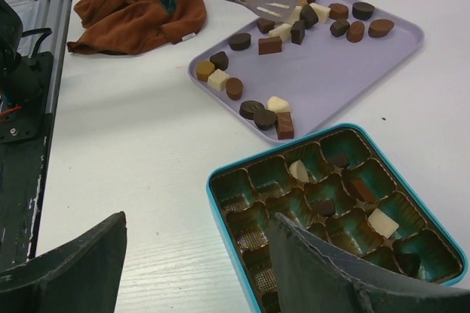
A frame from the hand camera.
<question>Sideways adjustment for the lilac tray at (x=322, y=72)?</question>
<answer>The lateral shift required before the jaws line up with the lilac tray is 7.1 inches to the right.</answer>
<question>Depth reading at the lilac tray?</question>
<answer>The lilac tray is at a depth of 18.6 inches.</answer>
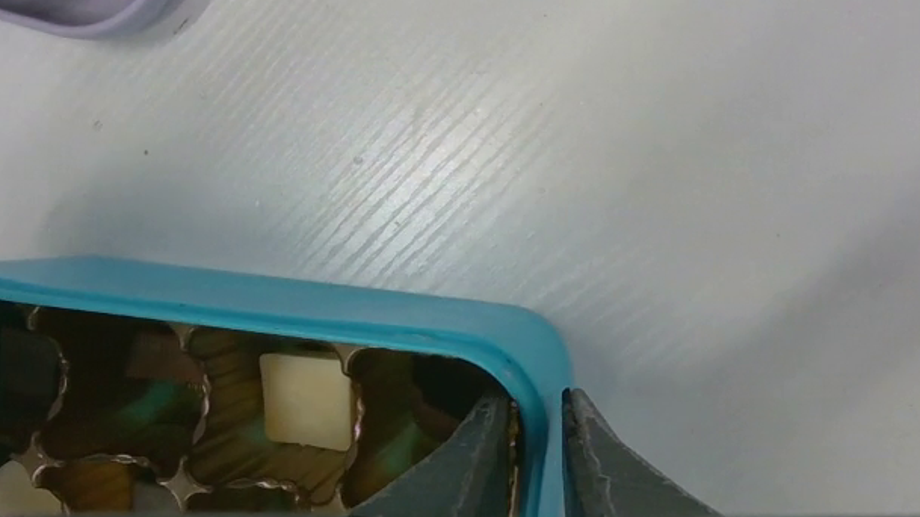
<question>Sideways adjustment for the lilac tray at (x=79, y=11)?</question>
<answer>The lateral shift required before the jaws line up with the lilac tray is 5.4 inches to the left.</answer>
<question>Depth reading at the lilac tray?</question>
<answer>The lilac tray is at a depth of 7.7 inches.</answer>
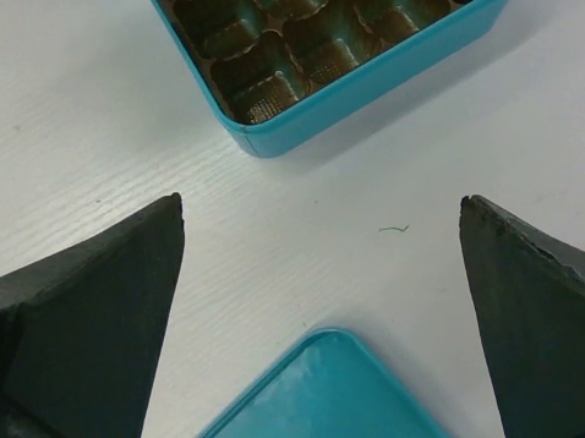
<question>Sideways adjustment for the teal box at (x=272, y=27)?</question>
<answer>The lateral shift required before the jaws line up with the teal box at (x=272, y=27) is 1.0 inches to the left.</answer>
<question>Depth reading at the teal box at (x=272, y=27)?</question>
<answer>The teal box at (x=272, y=27) is at a depth of 11.0 inches.</answer>
